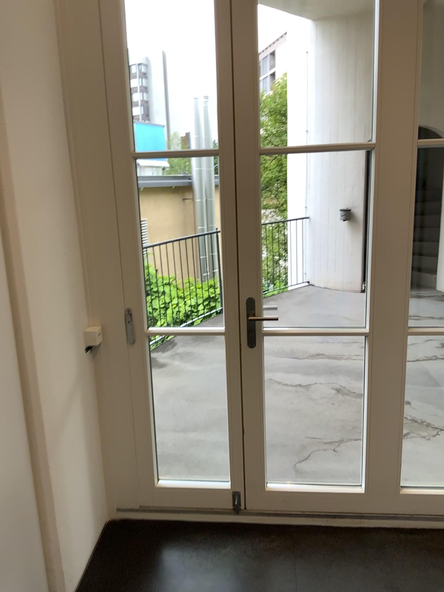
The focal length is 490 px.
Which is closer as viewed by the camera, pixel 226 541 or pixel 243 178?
pixel 243 178

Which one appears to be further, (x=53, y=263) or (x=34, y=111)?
(x=53, y=263)

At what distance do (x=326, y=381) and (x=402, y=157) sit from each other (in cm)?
230

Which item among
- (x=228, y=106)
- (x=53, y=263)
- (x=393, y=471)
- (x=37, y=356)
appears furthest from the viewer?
(x=393, y=471)

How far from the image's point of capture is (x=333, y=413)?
337cm

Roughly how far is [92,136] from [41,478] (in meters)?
1.36

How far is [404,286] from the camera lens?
2086mm

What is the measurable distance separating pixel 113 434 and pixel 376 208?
1.57m

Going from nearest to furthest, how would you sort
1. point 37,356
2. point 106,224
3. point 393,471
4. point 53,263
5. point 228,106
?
point 37,356
point 53,263
point 228,106
point 106,224
point 393,471

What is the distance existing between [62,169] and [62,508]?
1.34 meters

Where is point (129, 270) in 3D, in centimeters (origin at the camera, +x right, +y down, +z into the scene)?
(-40, -8, 218)

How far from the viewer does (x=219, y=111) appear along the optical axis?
6.62 ft

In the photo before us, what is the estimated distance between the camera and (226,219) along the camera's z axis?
208 cm

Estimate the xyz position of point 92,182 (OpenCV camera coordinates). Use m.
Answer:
(-0.55, -0.46, 2.11)

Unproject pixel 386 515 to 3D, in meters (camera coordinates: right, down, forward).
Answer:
(0.77, 1.06, 2.31)

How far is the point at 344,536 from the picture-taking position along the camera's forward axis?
2266 mm

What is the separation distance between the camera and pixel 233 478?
2.37 m

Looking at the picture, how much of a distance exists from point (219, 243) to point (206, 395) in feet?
6.14

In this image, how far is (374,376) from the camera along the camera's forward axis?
7.12 ft

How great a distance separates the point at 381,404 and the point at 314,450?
0.87 m

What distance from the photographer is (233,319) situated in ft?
7.14

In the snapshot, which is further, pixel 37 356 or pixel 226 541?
pixel 226 541

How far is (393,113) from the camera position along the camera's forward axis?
1.93m
